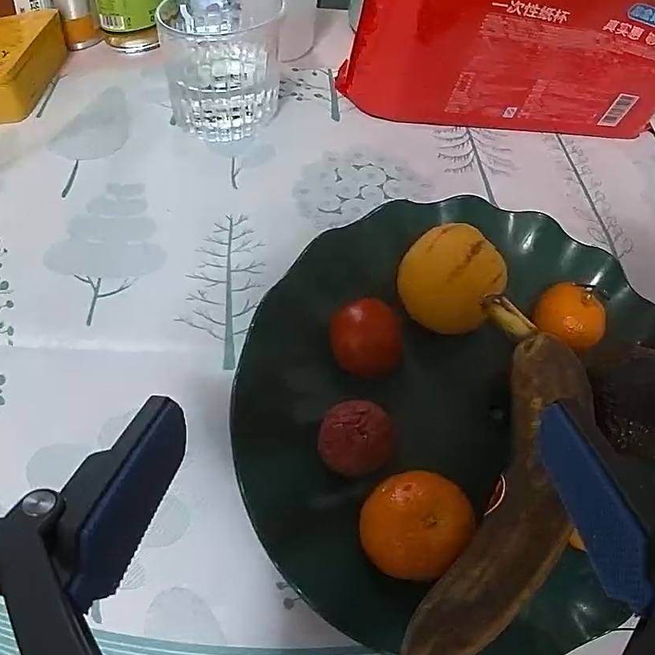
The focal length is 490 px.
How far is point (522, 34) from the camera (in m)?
0.268
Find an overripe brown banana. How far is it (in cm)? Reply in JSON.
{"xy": [519, 529], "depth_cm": 14.7}
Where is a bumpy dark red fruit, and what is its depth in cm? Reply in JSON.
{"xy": [356, 437], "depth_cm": 18.8}
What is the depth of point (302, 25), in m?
0.349
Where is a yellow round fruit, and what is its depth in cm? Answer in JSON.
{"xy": [452, 279], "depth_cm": 21.2}
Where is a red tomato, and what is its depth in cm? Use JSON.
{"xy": [366, 338], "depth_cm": 21.3}
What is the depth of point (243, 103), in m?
0.299
